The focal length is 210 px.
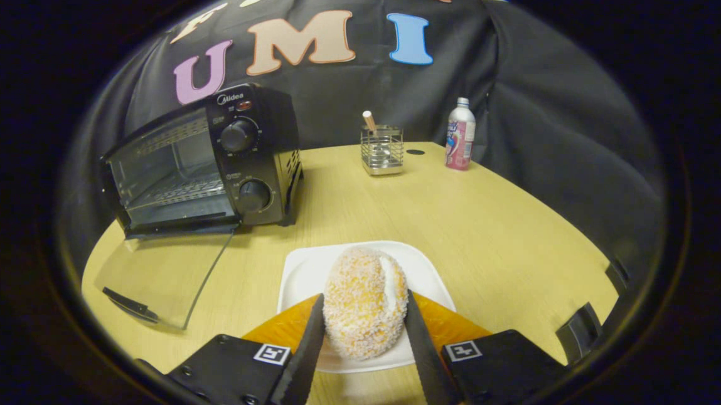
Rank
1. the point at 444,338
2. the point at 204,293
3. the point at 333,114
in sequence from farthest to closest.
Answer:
the point at 333,114 > the point at 204,293 > the point at 444,338

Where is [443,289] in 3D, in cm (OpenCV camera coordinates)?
(6.9, 8.2, 14.6)

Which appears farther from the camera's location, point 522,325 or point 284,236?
point 284,236

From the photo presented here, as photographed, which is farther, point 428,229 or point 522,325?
point 428,229

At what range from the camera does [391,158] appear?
400 mm

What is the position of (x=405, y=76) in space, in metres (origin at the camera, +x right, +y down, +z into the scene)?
(0.147, -0.498, 0.564)

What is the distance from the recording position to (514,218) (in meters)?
0.264

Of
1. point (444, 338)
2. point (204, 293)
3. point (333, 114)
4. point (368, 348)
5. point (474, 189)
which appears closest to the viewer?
point (444, 338)

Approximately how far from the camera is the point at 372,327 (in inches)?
3.82

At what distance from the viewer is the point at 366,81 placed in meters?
0.566

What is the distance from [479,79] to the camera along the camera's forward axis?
1.864 feet

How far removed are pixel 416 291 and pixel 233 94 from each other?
272 millimetres

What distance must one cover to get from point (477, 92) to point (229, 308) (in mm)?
982

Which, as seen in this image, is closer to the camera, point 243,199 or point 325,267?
point 325,267

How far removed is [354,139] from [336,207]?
0.456 metres

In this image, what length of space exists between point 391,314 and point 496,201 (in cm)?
32.1

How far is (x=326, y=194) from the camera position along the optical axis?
1.105 ft

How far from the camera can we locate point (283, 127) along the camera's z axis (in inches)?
9.55

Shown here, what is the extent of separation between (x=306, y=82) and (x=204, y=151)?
400mm

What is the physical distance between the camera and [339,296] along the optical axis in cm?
11.6

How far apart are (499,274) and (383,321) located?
0.155 m

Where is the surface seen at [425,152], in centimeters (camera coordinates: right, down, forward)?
(19.8, -18.1, 59.2)

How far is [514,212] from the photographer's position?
282 millimetres
